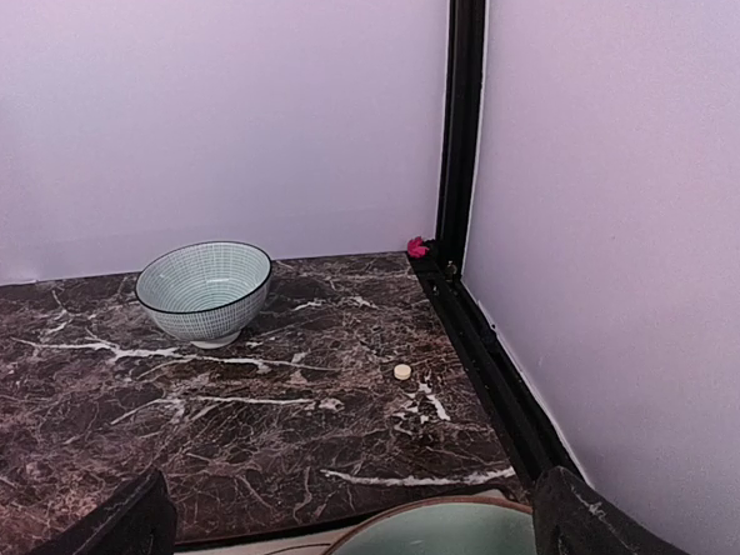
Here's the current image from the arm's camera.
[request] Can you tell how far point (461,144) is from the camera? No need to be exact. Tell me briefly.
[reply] Its depth is about 439 millimeters.
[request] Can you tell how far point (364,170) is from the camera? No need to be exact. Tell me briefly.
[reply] Its depth is about 468 millimeters.
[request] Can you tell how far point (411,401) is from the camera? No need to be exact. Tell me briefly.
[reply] Its depth is about 287 millimeters.
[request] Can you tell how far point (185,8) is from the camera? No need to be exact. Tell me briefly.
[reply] Its depth is about 340 millimeters.
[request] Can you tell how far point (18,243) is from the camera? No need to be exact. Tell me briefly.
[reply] Its depth is about 407 millimeters.
